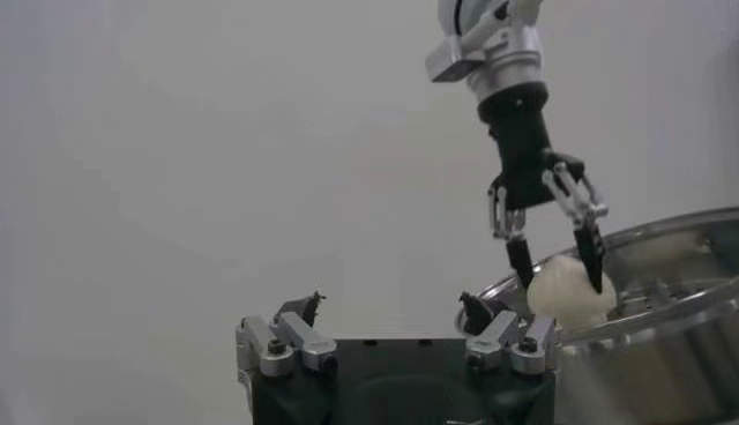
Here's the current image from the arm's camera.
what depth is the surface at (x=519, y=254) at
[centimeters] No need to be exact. That's 37 centimeters.
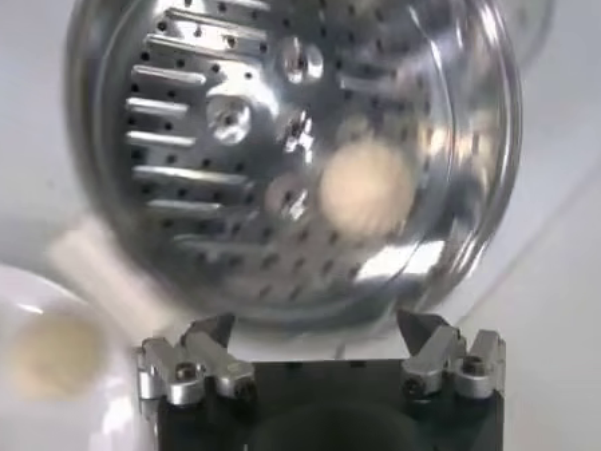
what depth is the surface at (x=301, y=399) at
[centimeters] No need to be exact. That's 15 centimeters.
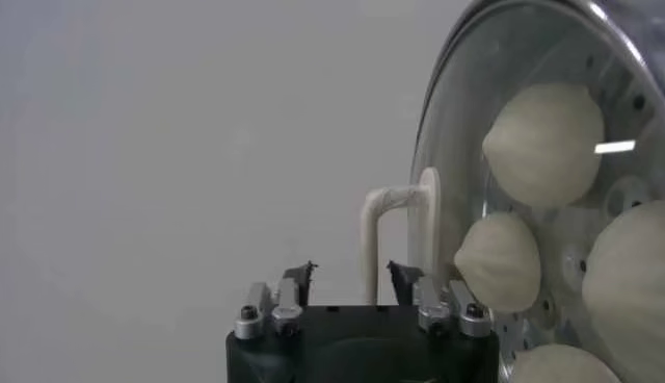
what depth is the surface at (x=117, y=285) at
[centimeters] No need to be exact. That's 51 centimeters.
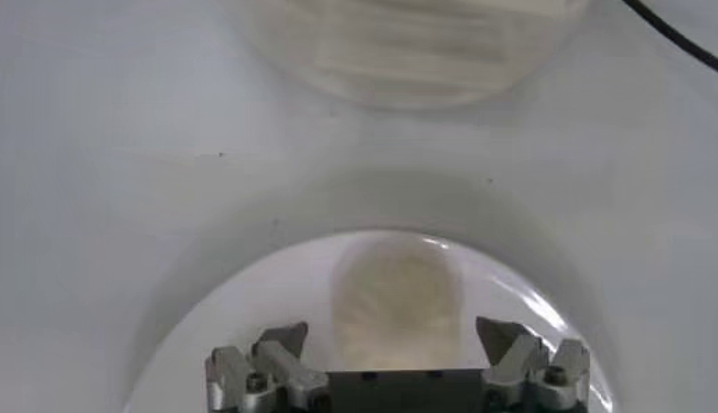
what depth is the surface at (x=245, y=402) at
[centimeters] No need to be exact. That's 14 centimeters.
